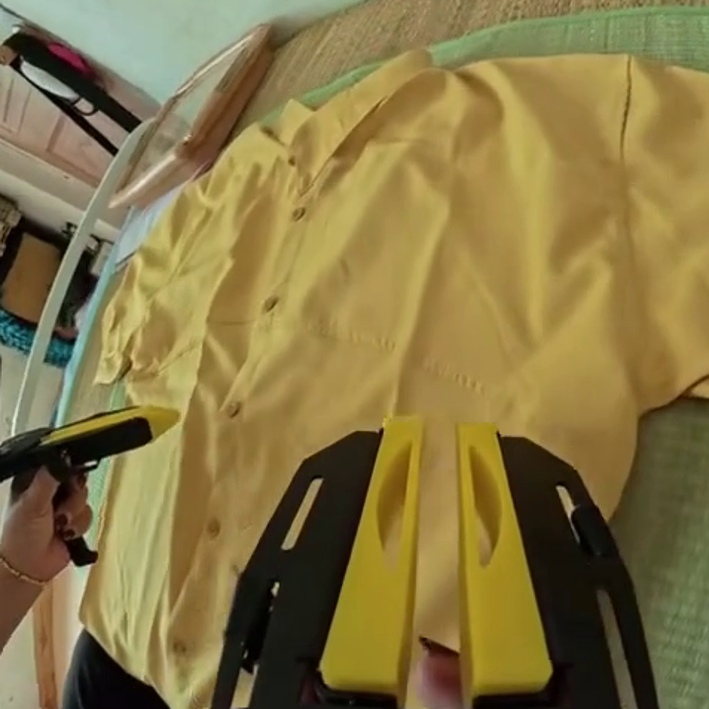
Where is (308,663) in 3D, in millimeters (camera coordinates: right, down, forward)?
(-9, 48, 55)

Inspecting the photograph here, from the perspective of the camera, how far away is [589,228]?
0.256 m

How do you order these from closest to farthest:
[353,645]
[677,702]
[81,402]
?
[353,645]
[677,702]
[81,402]

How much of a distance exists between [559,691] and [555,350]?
233 mm

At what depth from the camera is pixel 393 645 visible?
0.182 feet

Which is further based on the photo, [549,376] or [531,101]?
[531,101]

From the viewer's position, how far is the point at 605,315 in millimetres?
233

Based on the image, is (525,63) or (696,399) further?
(525,63)

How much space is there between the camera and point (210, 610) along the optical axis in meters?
0.359

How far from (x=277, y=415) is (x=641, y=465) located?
30.4 cm

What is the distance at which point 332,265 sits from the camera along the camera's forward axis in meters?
0.400

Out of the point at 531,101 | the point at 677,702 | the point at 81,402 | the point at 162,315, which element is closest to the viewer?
the point at 677,702

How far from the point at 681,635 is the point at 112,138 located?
172.4 cm

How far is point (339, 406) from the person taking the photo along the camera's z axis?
343 millimetres

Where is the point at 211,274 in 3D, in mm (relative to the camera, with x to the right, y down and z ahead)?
(-195, -111, 562)

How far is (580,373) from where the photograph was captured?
0.232 meters

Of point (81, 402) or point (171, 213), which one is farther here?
point (81, 402)

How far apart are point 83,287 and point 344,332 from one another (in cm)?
250.7

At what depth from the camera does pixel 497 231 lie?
307mm

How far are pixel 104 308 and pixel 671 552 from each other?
1086mm

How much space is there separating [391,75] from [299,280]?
0.816 feet

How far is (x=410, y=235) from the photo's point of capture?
347mm

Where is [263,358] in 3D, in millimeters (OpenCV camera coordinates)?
(-92, 3, 423)
